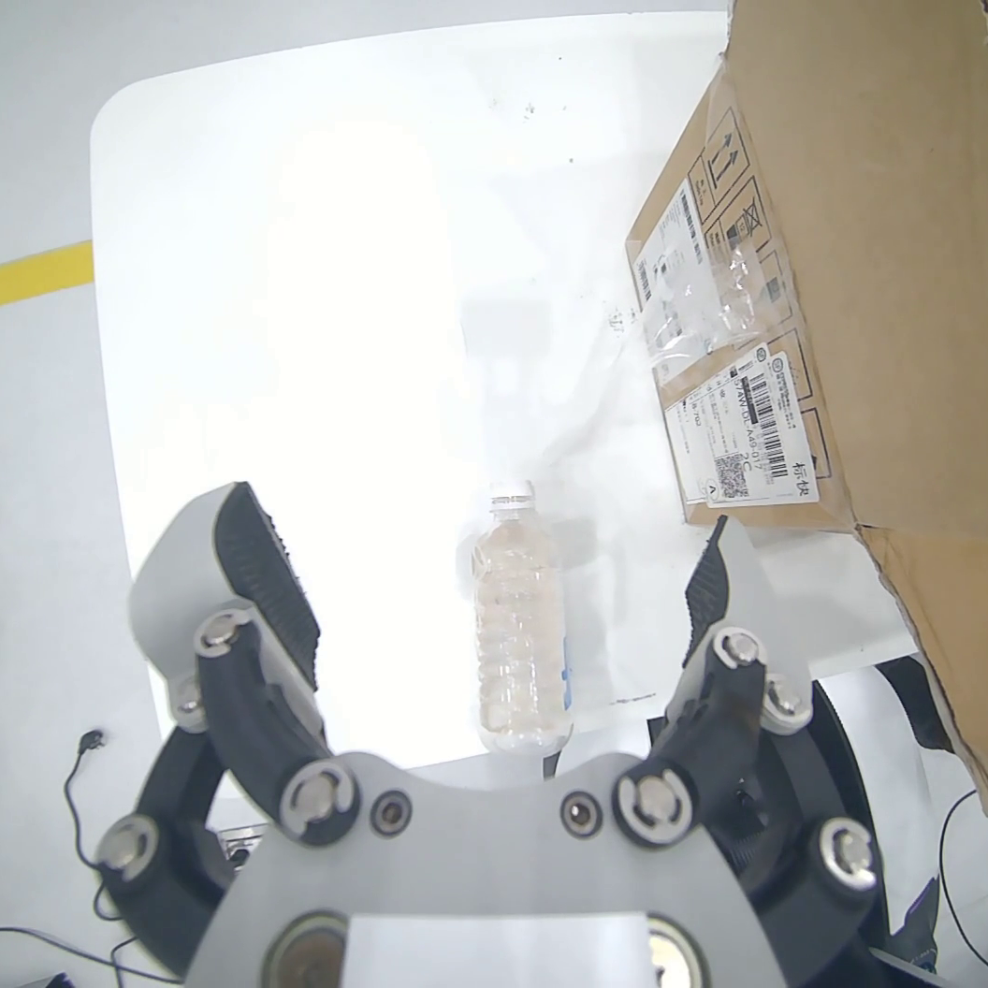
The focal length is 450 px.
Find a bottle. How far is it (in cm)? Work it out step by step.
Location: (521, 637)
Edge pixels: (514, 486), (526, 754)
Size in the image = √((526 - 514)² + (754 - 486)²) = 268 px
Real size ≈ 17.5 cm
Depth = focal length · real size / size in the image = 450 · 17.5 / 268 = 29.4 cm
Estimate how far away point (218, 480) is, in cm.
33.5
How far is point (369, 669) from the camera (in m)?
0.338
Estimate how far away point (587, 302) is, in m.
0.355
